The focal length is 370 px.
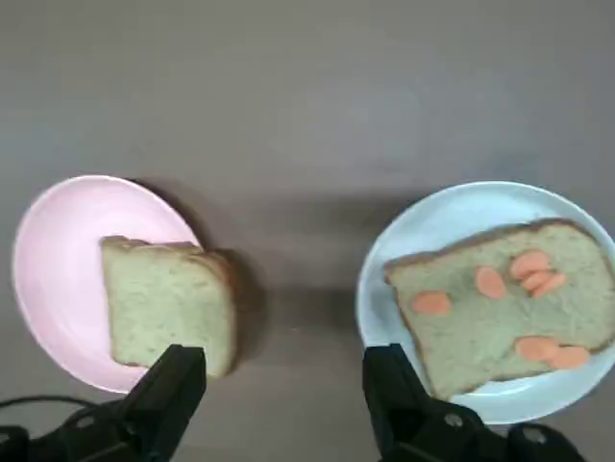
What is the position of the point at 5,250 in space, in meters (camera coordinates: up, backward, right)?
(-0.016, -0.375, -0.311)

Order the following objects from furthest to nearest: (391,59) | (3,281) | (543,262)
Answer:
(3,281) → (391,59) → (543,262)

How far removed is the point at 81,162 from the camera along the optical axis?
339mm

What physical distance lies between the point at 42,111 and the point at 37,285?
6.41 inches

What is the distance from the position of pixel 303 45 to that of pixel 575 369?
31.5 centimetres

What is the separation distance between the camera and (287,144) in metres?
0.30

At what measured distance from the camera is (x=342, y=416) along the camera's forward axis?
1.087 feet

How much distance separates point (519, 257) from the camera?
0.835 ft

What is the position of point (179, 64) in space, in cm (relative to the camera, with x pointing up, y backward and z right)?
(14.0, -30.5, -10.8)

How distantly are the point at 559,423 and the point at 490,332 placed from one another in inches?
4.22

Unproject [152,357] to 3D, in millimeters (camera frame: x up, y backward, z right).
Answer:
(-104, -314, -135)

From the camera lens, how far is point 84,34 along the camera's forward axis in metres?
0.32

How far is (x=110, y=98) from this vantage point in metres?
0.32

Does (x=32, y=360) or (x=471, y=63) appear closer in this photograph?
(x=471, y=63)

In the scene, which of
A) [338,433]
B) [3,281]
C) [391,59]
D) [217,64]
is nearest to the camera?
[391,59]

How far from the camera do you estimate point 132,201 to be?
32.3 cm

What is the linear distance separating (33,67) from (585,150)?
0.46m

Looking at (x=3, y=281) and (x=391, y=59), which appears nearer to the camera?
(x=391, y=59)

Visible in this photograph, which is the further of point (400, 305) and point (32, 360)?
point (32, 360)

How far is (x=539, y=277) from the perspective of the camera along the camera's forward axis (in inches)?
9.93

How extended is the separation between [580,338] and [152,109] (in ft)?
1.23

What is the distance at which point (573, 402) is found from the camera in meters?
0.29

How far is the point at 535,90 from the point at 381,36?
4.55 inches
